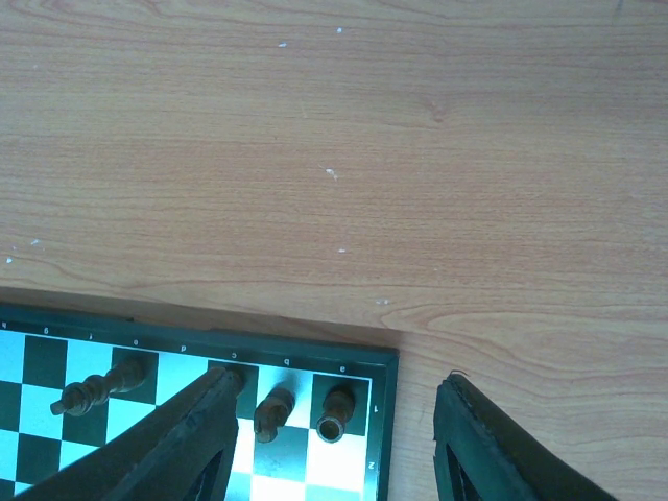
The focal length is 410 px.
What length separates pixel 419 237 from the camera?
0.769 feet

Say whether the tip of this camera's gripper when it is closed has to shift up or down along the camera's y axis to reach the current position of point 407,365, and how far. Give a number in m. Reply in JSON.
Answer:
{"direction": "down", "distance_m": 0.033}

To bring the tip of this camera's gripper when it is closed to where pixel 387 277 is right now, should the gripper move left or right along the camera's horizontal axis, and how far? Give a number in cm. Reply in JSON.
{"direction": "right", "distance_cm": 3.0}

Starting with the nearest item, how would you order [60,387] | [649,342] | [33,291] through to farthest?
[649,342] → [60,387] → [33,291]

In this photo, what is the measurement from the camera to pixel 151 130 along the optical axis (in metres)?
0.262

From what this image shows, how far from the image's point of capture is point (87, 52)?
270 millimetres

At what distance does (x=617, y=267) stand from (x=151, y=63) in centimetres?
30.3

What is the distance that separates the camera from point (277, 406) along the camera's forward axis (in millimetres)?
209

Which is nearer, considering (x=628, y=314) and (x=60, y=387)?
(x=628, y=314)

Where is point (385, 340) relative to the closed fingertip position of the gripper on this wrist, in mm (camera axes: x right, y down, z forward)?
(29, 19, 142)

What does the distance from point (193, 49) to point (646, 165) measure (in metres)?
0.271

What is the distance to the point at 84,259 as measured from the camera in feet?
0.887

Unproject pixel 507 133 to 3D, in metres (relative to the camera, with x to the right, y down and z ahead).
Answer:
(0.096, -0.065, 0.226)

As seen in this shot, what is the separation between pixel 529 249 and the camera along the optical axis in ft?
0.736

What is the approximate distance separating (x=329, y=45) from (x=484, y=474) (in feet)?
0.787

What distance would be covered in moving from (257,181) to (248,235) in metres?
0.034

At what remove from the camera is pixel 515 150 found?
0.740 ft

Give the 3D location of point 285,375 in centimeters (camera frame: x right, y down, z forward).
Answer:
(-2.8, 7.1, 23.0)

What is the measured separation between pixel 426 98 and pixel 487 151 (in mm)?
46

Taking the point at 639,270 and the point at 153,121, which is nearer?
the point at 639,270

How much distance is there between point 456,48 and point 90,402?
0.898ft

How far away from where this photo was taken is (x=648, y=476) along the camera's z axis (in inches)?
8.45

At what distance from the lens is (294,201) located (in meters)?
0.246

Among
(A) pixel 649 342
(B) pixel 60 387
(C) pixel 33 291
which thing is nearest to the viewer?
(A) pixel 649 342

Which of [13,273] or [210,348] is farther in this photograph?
[13,273]

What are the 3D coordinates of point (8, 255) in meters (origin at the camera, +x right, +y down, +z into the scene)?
(-0.226, 0.004, 0.280)

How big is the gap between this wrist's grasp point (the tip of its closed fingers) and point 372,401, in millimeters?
138
